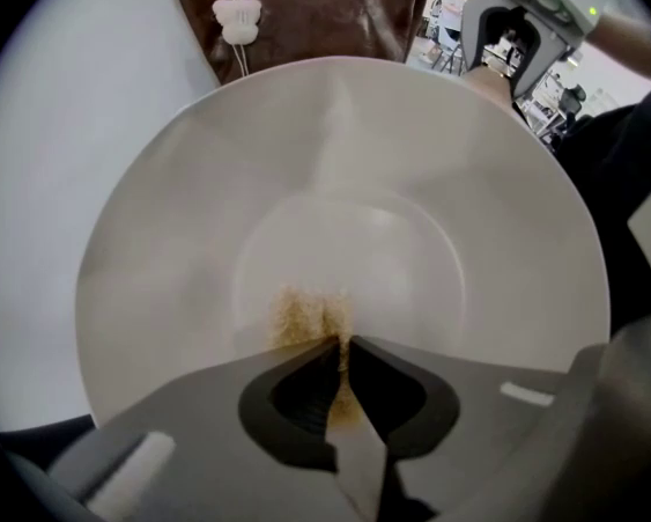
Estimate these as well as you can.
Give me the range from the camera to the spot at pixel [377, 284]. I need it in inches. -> About 5.1 in.
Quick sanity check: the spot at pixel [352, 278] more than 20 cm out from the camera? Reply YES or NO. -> NO.
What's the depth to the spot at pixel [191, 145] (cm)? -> About 9.3 cm.
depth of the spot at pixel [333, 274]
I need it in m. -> About 0.134 m.
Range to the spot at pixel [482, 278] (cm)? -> About 11.6 cm.
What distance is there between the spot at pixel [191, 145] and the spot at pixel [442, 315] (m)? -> About 0.228 m.
